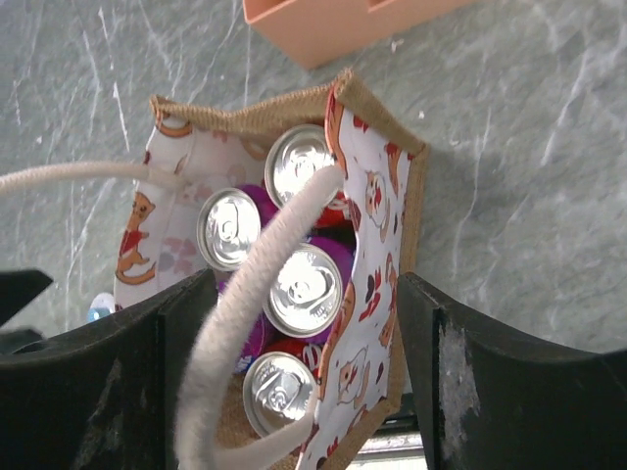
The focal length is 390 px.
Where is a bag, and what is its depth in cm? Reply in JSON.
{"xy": [203, 151], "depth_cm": 26.5}
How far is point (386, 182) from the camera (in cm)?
24.4
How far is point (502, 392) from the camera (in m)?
0.061
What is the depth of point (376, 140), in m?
0.233
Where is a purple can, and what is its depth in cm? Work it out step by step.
Position in the image: (304, 304)
Edge pixels: (289, 336), (331, 239)
Size in the image = √((331 - 289)² + (336 - 239)²) = 106 px
Actual size ≈ 6.2 cm
Distance = focal length · actual size / size in the image = 390 · 6.2 / 106 = 22.8 cm
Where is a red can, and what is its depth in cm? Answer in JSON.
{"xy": [310, 352], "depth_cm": 23.1}
